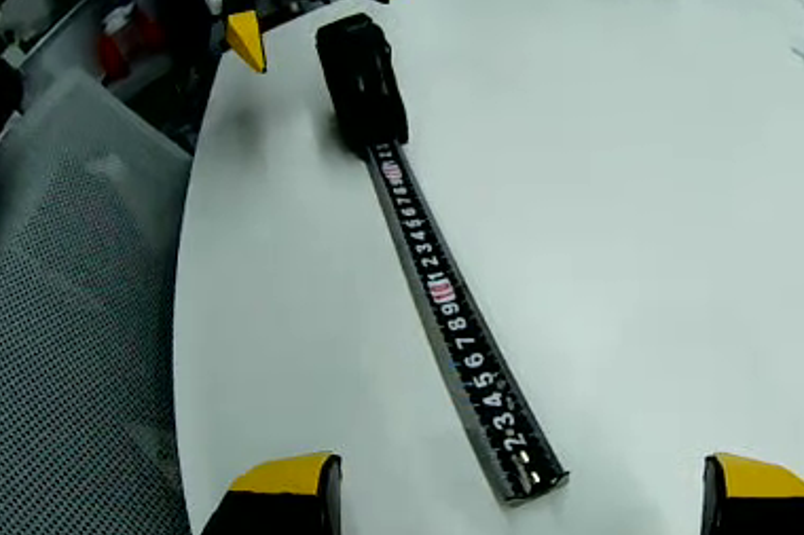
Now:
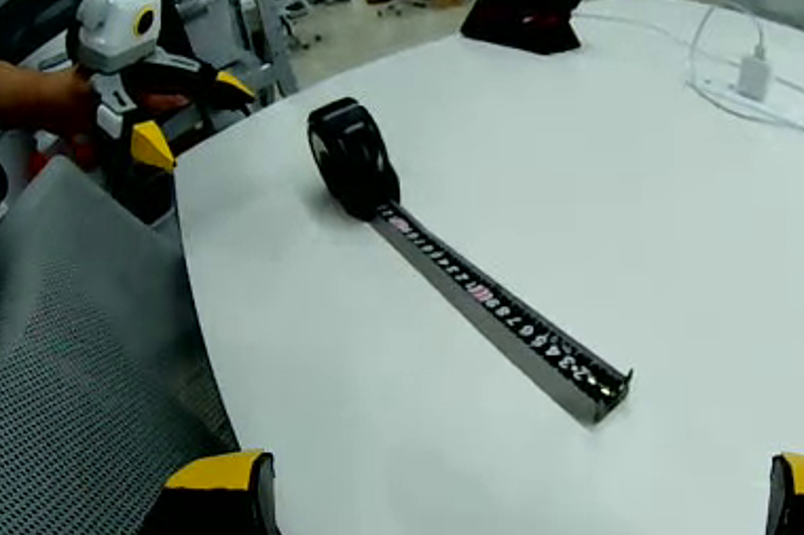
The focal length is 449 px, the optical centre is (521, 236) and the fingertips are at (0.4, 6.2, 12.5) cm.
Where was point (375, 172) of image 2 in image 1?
[376, 105]
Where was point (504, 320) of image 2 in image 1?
[453, 338]
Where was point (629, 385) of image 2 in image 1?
[564, 482]
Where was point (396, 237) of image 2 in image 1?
[382, 189]
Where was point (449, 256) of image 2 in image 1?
[428, 229]
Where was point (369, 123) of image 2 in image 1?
[379, 45]
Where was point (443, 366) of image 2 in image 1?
[376, 371]
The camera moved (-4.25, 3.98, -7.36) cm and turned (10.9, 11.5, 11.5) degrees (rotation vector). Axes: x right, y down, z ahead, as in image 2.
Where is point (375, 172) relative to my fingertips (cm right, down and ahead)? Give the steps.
Same point in image 1: (376, 105)
Lens distortion: small
Without the rotation = (376, 105) rotated by (-10.9, -11.5, -11.5) degrees = (258, 228)
Disparity in x = 258 - 375 = -117 px
Pixels from centre = 258 - 521 = -263 px
Depth = (focal length * move right - pixels from centre * move ahead) / disparity = (449 * (-4.25) - (-263) * (-7.36)) / (-117) = (-1908.25 - 1935.68) / (-117) = -3843.93 / (-117) = 32.9 cm
Right of the camera ≈ -11.2 cm
Down from the camera ≈ -4.9 cm
Offset = (right, down, depth) - fingertips = (-11.2, -4.9, 32.9) - (0.4, 6.2, 12.5) = (-11.6, -11.1, 20.4) cm
Would closing now pinch that exact spot? no
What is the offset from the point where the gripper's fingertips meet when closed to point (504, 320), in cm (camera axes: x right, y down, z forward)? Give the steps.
Same point in image 1: (453, 338)
Lens distortion: small
Without the rotation = (453, 338) rotated by (-10.9, -11.5, -11.5) degrees = (383, 464)
Disparity in y = 464 - 320 = 144 px
Pixels from centre = 464 - 236 = 228 px
Depth = (focal length * move down - pixels from centre * move ahead) / disparity = (449 * 3.98 - 228 * (-7.36)) / 144 = (1787.02 - (-1678.08)) / 144 = 3465.1 / 144 = 24.1 cm
Right of the camera = (x - centre x) * depth / focal length = (504 - 521) * 24.1 / 449 = -0.9 cm
Down from the camera = (y - centre y) * depth / focal length = (320 - 236) * 24.1 / 449 = 4.5 cm
Offset = (right, down, depth) - fingertips = (-0.9, 4.5, 24.1) - (0.4, 6.2, 12.5) = (-1.3, -1.7, 11.6) cm
Would closing now pinch that exact spot? no
